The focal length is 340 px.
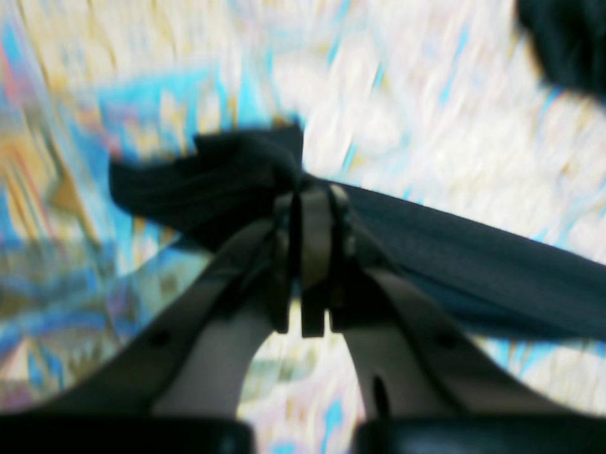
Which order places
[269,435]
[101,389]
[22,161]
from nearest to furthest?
[101,389], [22,161], [269,435]

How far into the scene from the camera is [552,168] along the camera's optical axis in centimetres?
24.6

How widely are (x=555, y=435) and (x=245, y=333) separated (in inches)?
2.55

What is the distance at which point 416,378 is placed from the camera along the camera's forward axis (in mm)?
60

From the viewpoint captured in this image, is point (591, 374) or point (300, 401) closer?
point (300, 401)

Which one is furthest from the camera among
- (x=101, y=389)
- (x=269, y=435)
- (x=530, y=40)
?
(x=530, y=40)

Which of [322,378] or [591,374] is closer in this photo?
[322,378]

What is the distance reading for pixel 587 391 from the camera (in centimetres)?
25.3

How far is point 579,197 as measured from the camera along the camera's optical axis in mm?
254

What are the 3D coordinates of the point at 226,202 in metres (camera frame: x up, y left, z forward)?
(0.011, 0.035, 0.159)

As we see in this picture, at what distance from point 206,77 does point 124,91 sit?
3.9 cm

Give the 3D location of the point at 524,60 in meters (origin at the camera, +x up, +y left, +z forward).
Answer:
(0.121, -0.160, 0.243)

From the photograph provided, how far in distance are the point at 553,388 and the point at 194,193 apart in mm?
280

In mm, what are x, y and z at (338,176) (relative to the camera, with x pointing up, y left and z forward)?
(28, -20, 191)

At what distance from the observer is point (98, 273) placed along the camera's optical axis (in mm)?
155

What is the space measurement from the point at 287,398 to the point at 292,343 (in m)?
0.029

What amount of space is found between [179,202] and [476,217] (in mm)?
177

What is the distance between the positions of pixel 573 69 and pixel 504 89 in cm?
7.5

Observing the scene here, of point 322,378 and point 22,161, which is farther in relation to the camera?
point 322,378

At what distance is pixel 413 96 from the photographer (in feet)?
0.691

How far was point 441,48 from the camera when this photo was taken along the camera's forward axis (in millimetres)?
220

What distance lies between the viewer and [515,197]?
233mm

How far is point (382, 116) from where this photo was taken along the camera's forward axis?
0.203 m
